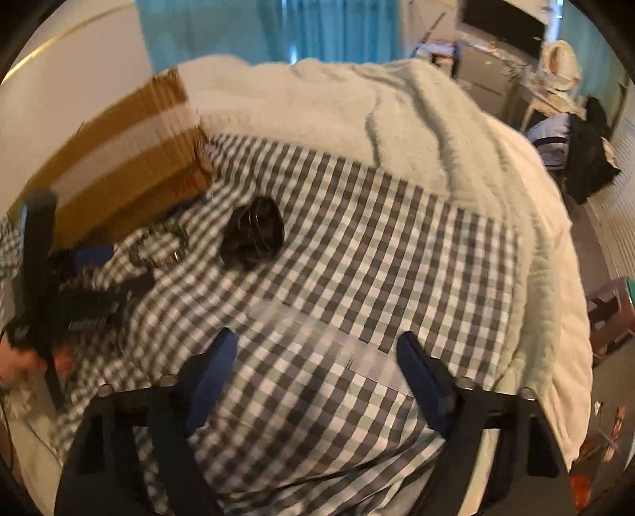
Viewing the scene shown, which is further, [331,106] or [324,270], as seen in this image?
[331,106]

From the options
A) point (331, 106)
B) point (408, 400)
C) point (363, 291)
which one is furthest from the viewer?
point (331, 106)

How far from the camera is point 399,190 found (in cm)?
23.3

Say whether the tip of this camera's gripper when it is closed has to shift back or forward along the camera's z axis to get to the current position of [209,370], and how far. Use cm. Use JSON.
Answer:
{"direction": "back", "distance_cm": 5.3}

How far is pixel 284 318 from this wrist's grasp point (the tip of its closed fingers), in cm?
6.5

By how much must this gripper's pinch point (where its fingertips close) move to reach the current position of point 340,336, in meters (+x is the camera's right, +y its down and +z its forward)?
(0.016, 0.016, 0.050)

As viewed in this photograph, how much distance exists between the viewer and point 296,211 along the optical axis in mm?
235

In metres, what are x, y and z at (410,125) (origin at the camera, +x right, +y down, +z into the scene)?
(0.127, -0.198, 0.280)

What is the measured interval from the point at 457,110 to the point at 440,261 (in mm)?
329

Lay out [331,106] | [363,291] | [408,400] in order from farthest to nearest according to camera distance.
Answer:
[331,106], [363,291], [408,400]

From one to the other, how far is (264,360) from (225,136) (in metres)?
0.283

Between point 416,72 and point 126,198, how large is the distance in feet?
1.785

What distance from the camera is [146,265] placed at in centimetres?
20.6

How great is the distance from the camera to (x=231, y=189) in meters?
0.253

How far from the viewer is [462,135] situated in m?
0.279

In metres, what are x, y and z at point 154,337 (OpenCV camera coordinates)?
(-0.140, 0.059, 0.167)

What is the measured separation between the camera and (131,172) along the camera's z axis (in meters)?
0.172

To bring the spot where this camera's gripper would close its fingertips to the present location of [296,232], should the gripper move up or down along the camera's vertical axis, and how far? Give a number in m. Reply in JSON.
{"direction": "up", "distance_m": 0.070}

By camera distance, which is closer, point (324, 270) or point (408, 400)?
point (408, 400)

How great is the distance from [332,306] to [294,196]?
118 mm

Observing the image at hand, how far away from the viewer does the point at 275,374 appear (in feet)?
0.509

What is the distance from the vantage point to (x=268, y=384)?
0.491 feet

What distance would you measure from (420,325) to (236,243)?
170 millimetres

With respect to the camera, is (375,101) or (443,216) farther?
(375,101)

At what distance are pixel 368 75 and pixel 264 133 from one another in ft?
0.990

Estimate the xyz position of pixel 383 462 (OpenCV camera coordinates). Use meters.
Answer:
(0.043, 0.129, 0.120)

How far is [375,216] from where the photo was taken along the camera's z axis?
0.749ft
